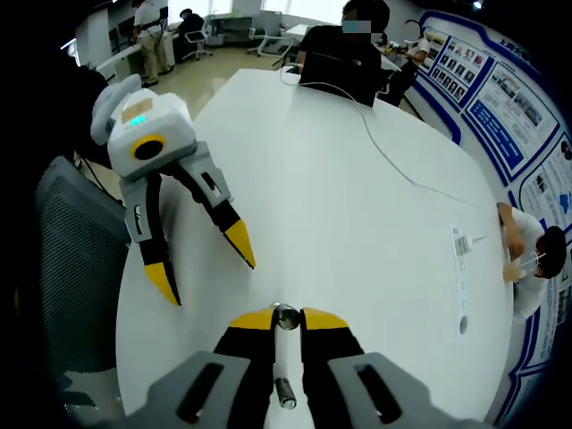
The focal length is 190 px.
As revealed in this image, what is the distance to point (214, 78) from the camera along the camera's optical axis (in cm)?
173.7

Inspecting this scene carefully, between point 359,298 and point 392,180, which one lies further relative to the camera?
point 392,180

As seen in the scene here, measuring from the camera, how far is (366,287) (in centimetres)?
22.5

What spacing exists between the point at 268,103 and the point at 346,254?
35.7 cm

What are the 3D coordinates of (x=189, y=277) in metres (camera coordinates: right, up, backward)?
(-0.119, -0.067, -0.195)

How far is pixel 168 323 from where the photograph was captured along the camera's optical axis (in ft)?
0.540

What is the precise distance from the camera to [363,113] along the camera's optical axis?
418 mm

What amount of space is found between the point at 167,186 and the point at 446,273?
50.7cm

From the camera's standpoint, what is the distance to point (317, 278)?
8.71 inches

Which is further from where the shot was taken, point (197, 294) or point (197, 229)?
point (197, 229)

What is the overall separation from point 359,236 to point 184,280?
239mm

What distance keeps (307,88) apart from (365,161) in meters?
0.291

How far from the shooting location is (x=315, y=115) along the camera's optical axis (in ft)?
1.205

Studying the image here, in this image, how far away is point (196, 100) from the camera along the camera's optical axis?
57.52 inches

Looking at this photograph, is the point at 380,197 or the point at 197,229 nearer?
the point at 197,229

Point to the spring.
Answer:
[285,391]

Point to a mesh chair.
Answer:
(76, 268)

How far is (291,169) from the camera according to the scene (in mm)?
287

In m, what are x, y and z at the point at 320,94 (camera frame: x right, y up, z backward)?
(0.086, 0.348, -0.427)
